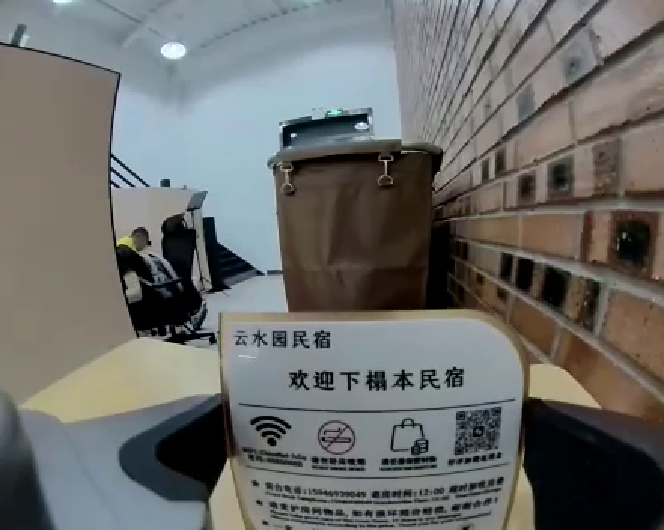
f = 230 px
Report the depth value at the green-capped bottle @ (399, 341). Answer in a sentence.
This photo doesn't show any green-capped bottle.
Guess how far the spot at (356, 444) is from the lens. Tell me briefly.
Roughly 6.3 centimeters from the viewpoint.
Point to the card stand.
(372, 428)
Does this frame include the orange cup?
No.
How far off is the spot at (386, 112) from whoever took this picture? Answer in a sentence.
It's 357.8 centimeters away.
